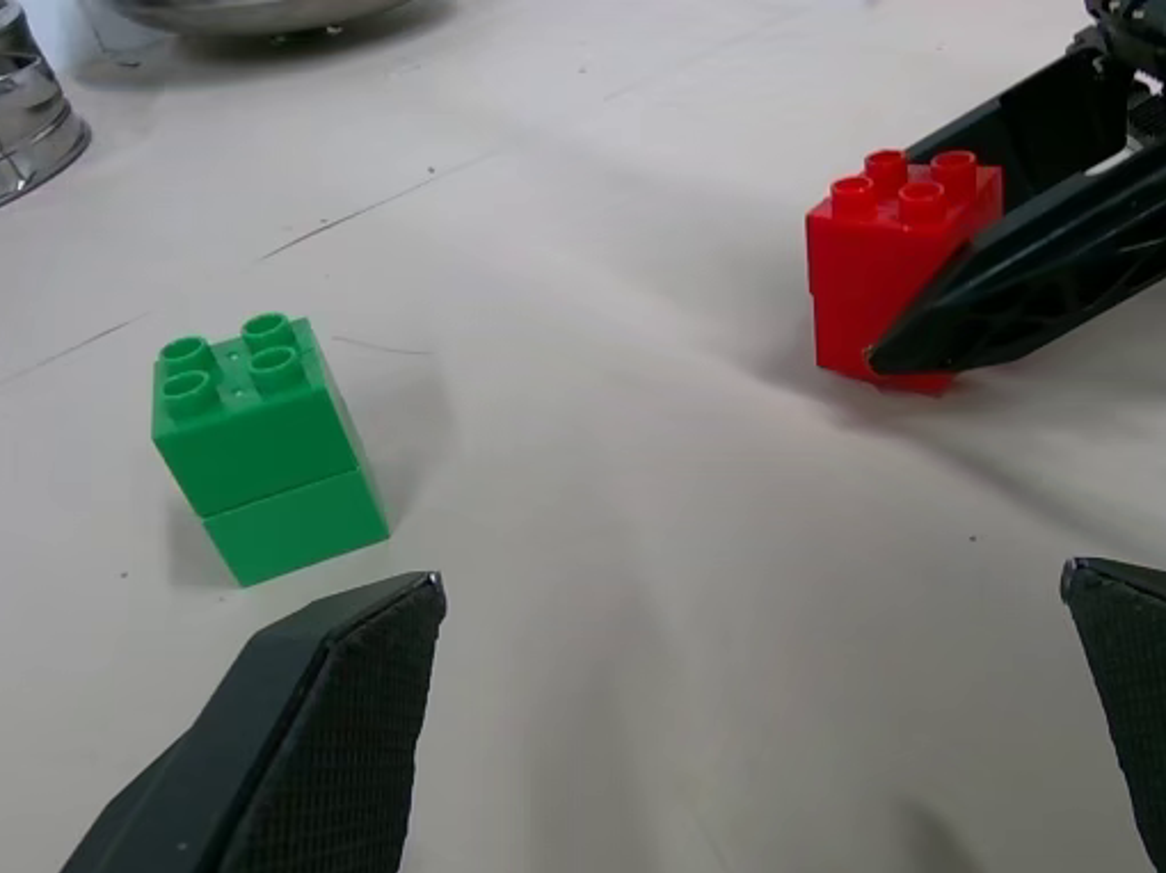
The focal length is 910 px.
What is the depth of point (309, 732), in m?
0.07
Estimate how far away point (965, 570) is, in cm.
16.7
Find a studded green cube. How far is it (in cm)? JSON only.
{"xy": [257, 444], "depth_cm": 16.3}
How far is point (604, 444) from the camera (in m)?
0.21
